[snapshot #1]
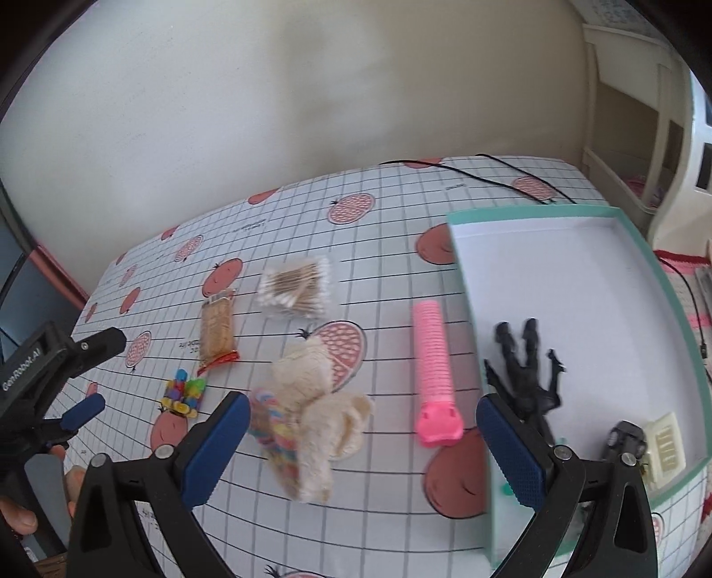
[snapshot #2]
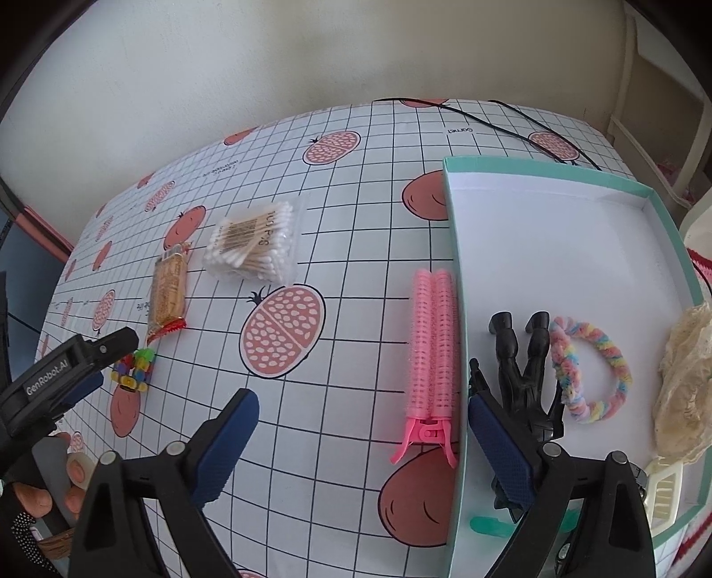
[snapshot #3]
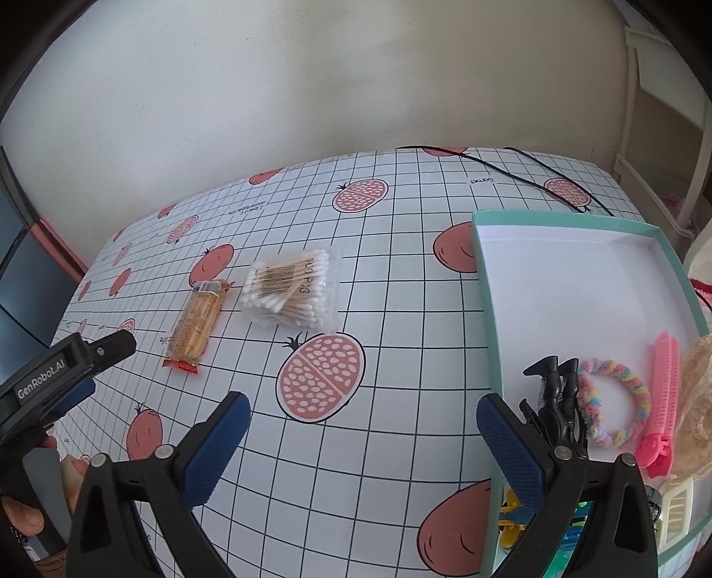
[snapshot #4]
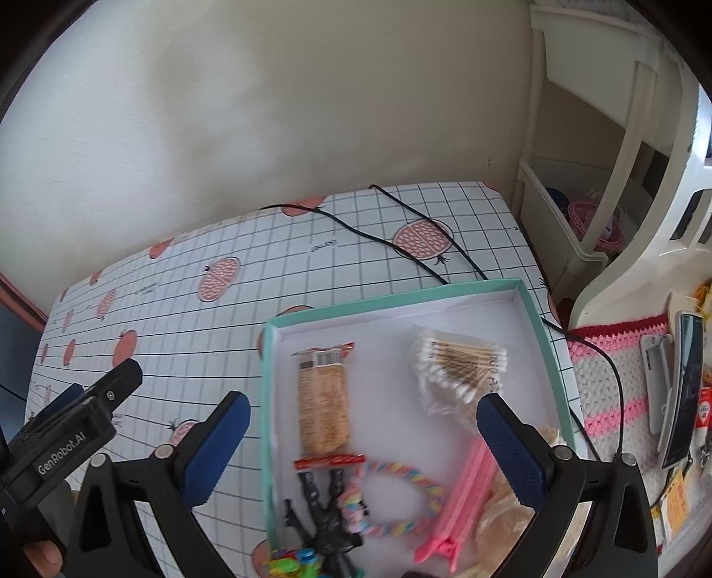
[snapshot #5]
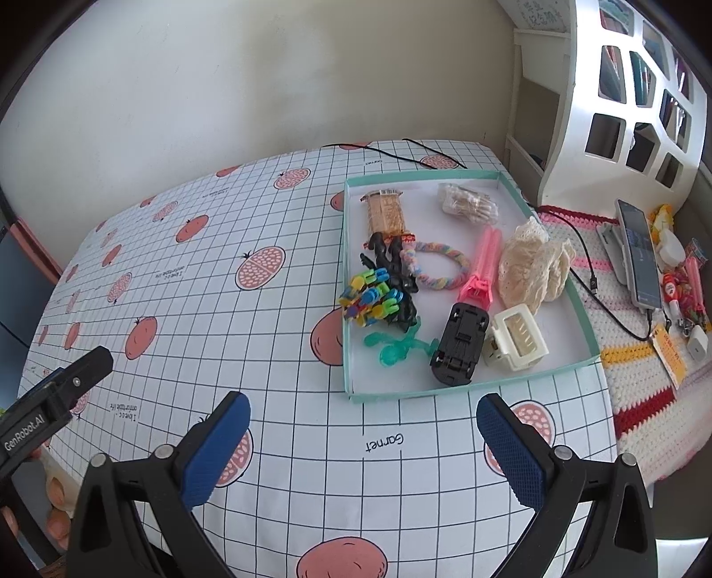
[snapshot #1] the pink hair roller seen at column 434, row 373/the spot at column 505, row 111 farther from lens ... the spot at column 505, row 111
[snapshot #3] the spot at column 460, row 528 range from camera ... 114 mm
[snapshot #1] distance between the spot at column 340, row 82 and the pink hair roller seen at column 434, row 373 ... 479 mm
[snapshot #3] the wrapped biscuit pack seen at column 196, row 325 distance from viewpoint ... 213 mm
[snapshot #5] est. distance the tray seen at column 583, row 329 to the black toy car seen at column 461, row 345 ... 139 mm
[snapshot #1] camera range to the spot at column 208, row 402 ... 233 mm
